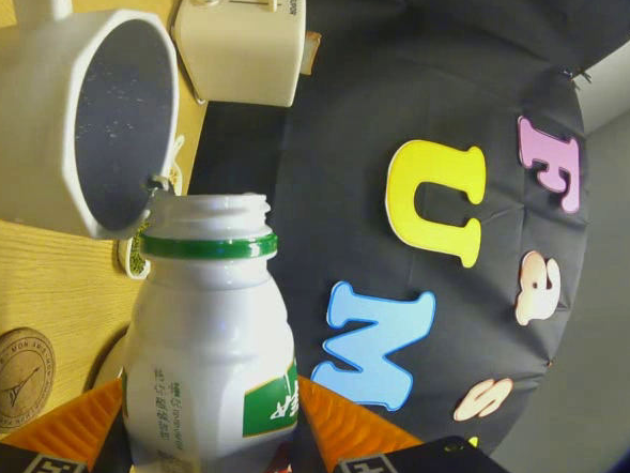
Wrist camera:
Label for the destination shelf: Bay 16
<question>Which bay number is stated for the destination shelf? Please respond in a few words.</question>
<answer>Bay 16</answer>
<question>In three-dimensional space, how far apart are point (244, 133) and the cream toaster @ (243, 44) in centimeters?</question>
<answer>37.5cm</answer>
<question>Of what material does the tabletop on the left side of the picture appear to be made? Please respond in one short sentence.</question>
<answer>The tabletop appears to be made of light-coloured wood.</answer>
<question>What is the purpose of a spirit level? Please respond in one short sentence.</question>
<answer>A spirit level is used to check whether a surface is horizontal or vertical.</answer>
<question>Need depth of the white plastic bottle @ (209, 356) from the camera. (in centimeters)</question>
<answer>7.9cm</answer>
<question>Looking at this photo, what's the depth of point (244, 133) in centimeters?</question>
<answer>69.7cm</answer>
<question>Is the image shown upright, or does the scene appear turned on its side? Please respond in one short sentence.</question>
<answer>The scene appears turned on its side.</answer>
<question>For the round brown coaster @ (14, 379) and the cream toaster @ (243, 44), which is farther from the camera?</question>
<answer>the cream toaster</answer>
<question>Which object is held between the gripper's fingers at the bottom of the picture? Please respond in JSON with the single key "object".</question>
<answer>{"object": "bottle"}</answer>
